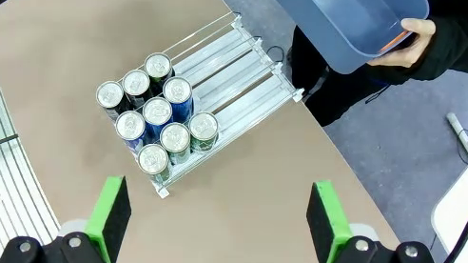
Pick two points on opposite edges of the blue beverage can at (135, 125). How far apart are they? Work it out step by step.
Physical span: about 4.9 cm
Opposite edges: (123, 138), (143, 118)
Span in pixels = sqrt((143 - 123)^2 + (138 - 118)^2) = 28 px
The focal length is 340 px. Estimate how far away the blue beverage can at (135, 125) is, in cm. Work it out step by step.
Distance from the camera = focal length * physical span / span in pixels = 340 * 4.9 / 28 = 59.5 cm
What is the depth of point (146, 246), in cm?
63.1
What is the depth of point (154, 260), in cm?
62.1
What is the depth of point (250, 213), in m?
0.664
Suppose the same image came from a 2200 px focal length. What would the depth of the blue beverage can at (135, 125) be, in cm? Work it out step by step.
Distance from the camera = focal length * physical span / span in pixels = 2200 * 4.9 / 28 = 385.0 cm
